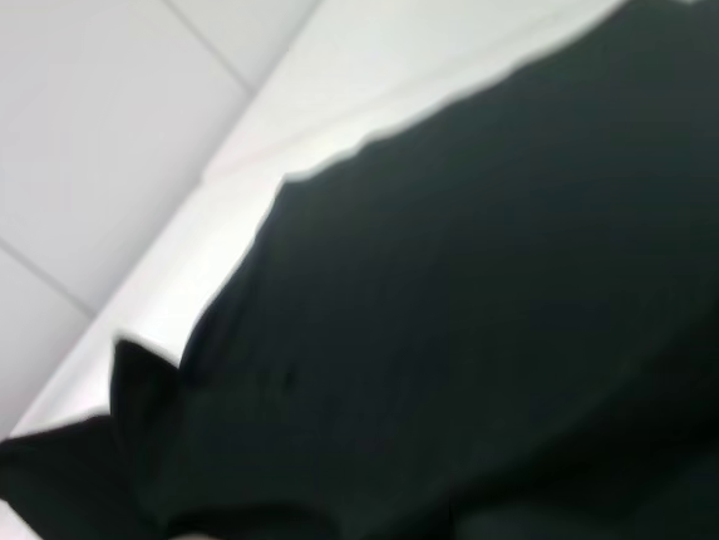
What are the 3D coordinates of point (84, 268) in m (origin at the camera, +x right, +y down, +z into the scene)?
(-0.341, -0.002, 0.960)

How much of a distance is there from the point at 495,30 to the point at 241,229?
0.321 meters

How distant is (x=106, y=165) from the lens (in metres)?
0.986

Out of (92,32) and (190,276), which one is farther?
(92,32)

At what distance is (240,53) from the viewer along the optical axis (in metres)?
1.123

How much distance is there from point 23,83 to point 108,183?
15.1cm

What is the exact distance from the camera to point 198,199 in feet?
3.324

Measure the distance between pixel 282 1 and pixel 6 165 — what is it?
1.607ft

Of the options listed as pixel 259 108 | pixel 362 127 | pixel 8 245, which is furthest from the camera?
pixel 259 108

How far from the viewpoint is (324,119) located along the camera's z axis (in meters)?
0.861

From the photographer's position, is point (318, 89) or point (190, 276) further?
point (318, 89)

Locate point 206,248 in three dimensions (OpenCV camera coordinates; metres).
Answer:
(-0.168, -0.024, 0.841)

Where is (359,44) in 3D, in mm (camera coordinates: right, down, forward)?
(0, -287, 972)

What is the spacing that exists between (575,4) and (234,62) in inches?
24.76

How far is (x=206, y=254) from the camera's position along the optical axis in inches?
32.53

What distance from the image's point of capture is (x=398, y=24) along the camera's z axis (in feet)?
2.988

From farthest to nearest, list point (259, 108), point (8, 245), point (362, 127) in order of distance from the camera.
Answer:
point (259, 108), point (8, 245), point (362, 127)

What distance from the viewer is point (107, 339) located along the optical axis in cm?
85.4

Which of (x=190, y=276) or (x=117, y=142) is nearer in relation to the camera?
(x=190, y=276)

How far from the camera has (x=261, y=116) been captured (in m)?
1.079

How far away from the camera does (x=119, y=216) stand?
0.992 metres

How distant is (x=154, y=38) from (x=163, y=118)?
0.108 m

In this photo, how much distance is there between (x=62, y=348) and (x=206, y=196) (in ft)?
0.842
